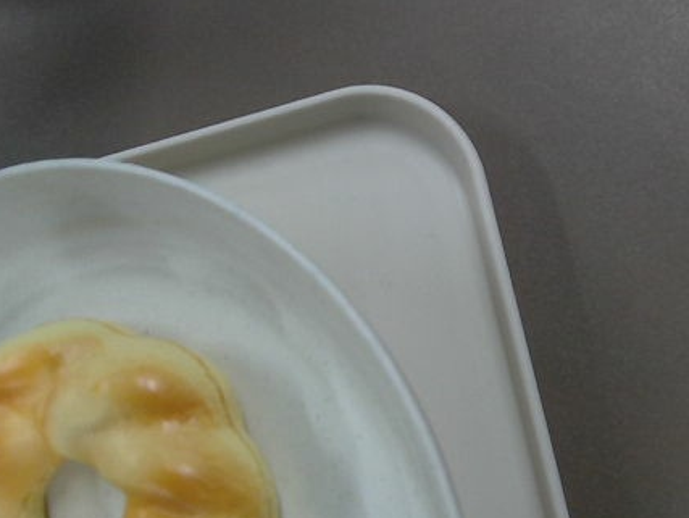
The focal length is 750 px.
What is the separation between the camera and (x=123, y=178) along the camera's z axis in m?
0.177

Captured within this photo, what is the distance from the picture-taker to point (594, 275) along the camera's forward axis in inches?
7.69

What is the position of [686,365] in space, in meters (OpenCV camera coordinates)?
(0.088, 0.028, 0.187)

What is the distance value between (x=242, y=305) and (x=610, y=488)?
0.105 metres

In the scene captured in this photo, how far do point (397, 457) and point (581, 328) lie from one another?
6.2 cm

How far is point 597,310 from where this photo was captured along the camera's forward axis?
195mm

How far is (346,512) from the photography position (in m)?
0.180

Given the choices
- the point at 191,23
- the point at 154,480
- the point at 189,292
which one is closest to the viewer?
the point at 154,480

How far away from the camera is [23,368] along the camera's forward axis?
0.181m

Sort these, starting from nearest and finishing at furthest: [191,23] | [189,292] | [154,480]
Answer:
[154,480] < [189,292] < [191,23]

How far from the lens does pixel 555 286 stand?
198mm

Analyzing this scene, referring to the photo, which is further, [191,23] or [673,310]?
[191,23]

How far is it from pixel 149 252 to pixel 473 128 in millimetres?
93

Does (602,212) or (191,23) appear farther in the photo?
(191,23)

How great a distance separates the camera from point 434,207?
8.19 inches

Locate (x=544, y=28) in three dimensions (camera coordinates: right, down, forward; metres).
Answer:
(0.056, -0.065, 0.203)

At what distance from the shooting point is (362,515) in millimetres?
178

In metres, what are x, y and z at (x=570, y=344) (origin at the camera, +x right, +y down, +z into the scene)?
(0.060, 0.023, 0.196)

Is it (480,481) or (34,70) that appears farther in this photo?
(34,70)

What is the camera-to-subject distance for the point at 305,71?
22.4cm

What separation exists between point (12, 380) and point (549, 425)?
0.132m

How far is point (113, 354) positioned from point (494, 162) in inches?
4.33

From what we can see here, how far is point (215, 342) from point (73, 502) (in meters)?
0.056
